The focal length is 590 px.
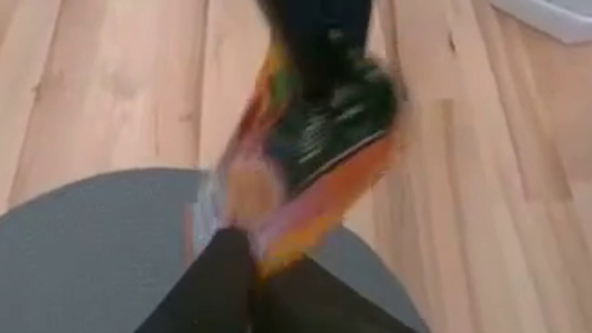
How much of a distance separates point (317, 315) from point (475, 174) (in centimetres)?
33.8

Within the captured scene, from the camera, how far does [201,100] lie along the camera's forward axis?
43.6 cm

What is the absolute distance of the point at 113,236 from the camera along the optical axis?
37.4 cm

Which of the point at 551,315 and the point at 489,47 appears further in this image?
the point at 489,47

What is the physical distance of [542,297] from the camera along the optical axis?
1.153 ft

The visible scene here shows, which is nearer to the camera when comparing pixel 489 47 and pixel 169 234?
pixel 169 234

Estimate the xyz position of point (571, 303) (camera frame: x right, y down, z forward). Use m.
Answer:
(0.146, 0.074, 0.350)

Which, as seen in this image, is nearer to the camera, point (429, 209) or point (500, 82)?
point (429, 209)

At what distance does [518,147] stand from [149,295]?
25.2cm

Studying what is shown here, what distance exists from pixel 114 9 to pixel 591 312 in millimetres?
407

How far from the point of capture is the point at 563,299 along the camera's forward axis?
351mm

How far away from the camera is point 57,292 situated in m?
0.355

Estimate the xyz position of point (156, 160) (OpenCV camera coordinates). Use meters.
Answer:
(-0.100, -0.004, 0.408)

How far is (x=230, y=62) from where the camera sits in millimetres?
454

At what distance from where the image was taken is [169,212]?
1.254ft

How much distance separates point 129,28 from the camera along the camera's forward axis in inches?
18.88

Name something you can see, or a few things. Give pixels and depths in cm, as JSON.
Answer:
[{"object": "disc", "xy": [37, 281], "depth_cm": 35.9}]
